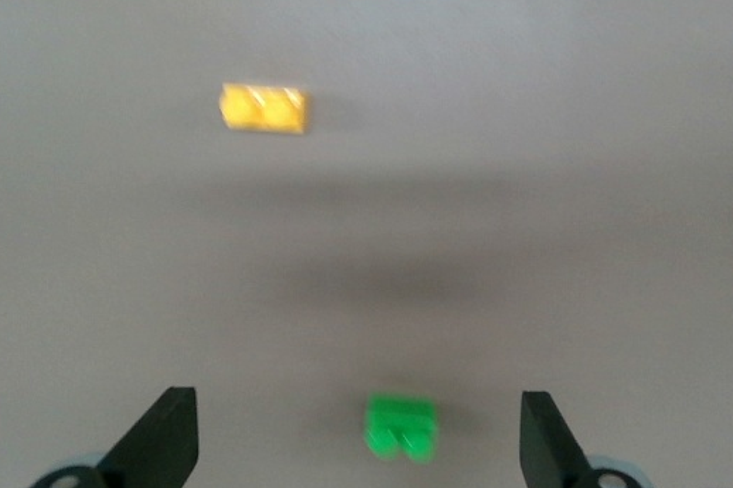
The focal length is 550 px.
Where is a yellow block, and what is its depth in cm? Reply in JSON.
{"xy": [261, 109], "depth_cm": 44.1}
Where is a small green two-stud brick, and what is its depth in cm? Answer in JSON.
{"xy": [399, 425], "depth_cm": 50.2}
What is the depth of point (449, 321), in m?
0.53
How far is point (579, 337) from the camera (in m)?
0.53
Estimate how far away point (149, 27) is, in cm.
47.1
